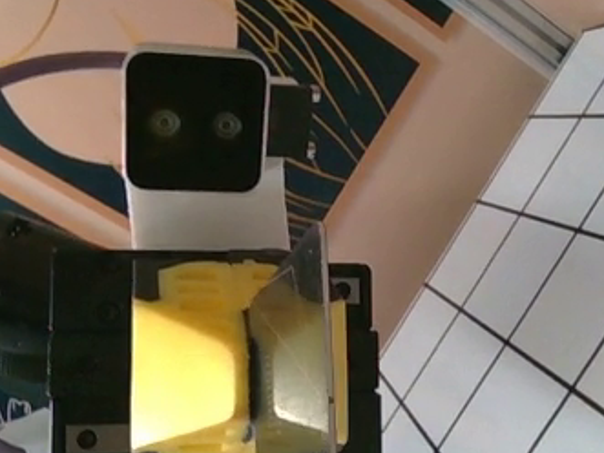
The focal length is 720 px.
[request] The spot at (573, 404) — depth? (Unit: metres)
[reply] 0.437 metres
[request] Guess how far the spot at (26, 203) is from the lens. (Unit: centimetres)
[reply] 75.7 centimetres
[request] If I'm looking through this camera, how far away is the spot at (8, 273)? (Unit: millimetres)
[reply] 280 millimetres
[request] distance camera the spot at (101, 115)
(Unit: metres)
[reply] 0.758 metres
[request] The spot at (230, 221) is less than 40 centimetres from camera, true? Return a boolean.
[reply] true
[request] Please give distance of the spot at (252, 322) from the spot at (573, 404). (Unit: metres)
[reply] 0.353 metres
